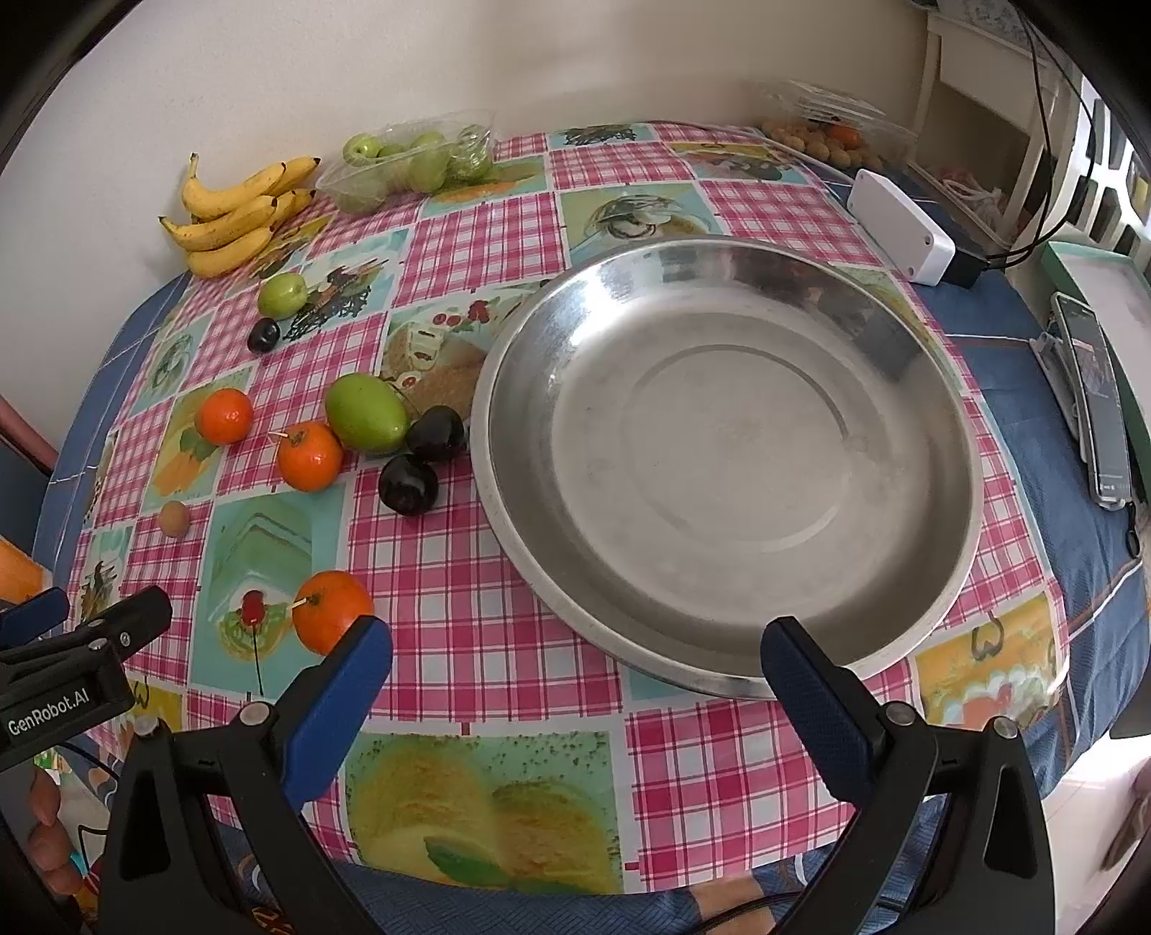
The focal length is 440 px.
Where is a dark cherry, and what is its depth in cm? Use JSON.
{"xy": [409, 485], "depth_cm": 18.3}
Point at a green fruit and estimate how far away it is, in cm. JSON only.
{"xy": [365, 413], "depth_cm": 19.2}
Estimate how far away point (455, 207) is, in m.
0.32
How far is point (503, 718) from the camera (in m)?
0.15
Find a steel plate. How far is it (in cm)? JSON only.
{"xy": [713, 443], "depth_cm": 19.7}
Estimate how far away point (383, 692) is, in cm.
16.3
